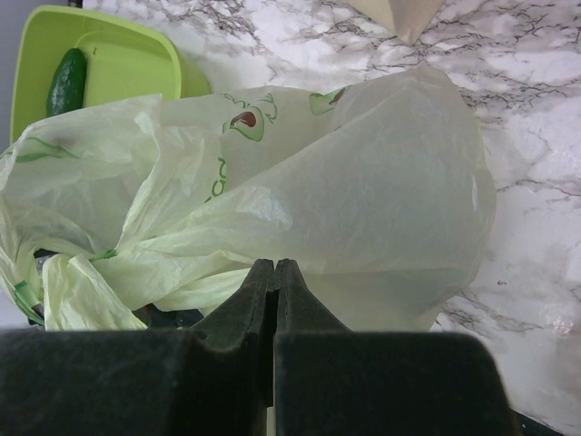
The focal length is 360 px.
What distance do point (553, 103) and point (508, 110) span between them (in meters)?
0.03

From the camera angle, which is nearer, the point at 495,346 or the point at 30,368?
the point at 30,368

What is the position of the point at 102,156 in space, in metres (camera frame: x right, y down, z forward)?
(-0.100, -0.033, 0.186)

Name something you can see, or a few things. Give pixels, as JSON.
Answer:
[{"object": "bag", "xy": [363, 200]}]

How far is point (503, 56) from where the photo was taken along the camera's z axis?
0.992ft

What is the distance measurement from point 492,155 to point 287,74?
0.23 meters

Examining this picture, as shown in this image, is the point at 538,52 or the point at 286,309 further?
the point at 538,52

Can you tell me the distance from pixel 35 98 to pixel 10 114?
2.90 inches

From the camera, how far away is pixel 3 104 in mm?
581

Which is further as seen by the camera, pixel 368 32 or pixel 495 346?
pixel 368 32

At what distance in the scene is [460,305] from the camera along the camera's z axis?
33.3 cm

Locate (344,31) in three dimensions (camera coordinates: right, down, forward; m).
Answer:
(0.054, -0.196, 0.368)

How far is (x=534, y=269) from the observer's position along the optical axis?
30.3 centimetres

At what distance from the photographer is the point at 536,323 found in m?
0.30

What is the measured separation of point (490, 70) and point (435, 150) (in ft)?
0.47

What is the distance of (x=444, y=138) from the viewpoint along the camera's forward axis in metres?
0.23

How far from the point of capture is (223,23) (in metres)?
0.44

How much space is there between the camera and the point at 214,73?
45.5 cm
